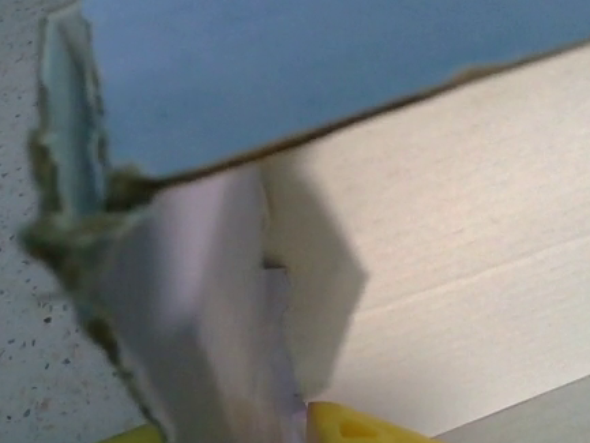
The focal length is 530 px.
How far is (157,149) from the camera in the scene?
1.66 inches

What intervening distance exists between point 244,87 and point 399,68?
1.4 cm

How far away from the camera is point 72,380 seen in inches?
6.13

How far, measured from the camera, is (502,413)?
0.147 m

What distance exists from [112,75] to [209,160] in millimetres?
14

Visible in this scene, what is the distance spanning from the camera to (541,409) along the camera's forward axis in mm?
148

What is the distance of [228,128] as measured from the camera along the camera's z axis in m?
0.043

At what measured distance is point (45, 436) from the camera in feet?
0.478

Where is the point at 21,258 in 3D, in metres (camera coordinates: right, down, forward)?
(-0.098, 0.013, 0.184)

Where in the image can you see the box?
(487, 252)

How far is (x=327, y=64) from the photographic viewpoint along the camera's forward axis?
0.047 metres

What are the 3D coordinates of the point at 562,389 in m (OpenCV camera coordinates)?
(0.075, 0.047, 0.151)

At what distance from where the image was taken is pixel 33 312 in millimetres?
170
